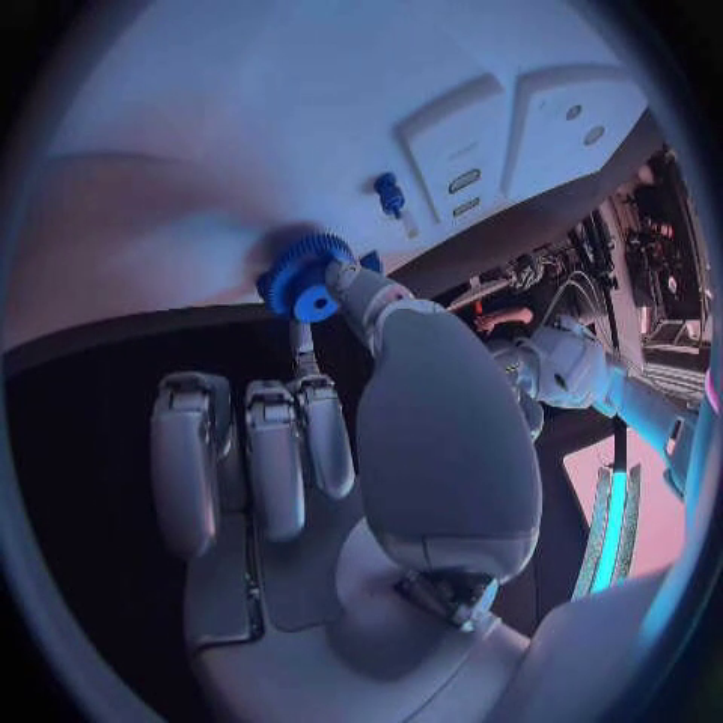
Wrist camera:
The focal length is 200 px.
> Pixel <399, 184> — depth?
Pixel <399, 184> sits about 10.3 cm away.
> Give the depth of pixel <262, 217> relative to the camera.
It's roughly 8.8 cm from the lens.
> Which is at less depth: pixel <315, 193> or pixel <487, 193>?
Pixel <315, 193>, by the look of it.
